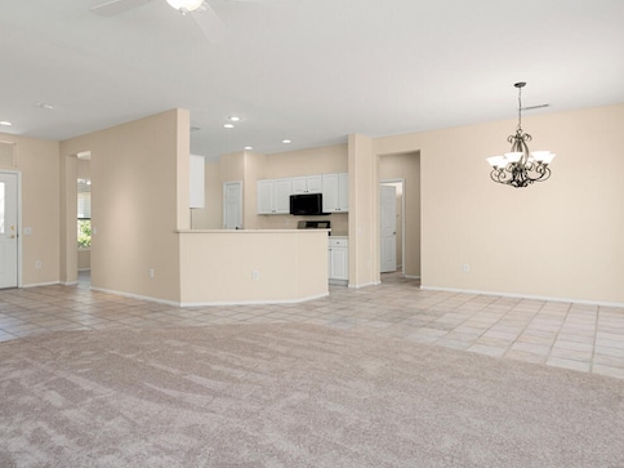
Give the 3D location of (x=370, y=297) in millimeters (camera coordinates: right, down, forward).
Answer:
(856, 924, 6077)

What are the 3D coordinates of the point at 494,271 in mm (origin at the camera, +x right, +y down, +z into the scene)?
(2717, 556, 6225)

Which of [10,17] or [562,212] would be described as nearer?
[10,17]

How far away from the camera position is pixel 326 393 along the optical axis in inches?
99.6

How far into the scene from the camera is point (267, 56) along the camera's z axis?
3.72 m

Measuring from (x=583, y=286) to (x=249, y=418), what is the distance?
5164mm

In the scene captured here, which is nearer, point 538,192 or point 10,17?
point 10,17

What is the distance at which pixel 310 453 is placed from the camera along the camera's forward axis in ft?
6.14

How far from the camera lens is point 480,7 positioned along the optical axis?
2.89 metres

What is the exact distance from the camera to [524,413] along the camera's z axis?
2.30m

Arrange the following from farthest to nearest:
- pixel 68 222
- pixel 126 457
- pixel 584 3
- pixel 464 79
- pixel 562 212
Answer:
pixel 68 222 > pixel 562 212 > pixel 464 79 > pixel 584 3 > pixel 126 457

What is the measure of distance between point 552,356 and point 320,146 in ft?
18.9

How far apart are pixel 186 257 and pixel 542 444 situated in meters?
4.32

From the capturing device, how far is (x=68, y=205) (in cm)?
725

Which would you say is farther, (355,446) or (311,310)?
(311,310)

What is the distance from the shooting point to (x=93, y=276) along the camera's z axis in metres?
6.60

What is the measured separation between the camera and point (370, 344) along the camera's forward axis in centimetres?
359

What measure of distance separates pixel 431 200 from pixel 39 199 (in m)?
6.72

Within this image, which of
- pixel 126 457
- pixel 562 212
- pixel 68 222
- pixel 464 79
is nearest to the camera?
pixel 126 457

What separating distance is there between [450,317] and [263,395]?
2.88m

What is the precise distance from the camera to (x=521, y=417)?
2.25 meters

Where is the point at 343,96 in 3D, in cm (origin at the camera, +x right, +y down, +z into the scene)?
(37, -165, 491)

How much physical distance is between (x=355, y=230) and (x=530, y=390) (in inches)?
180
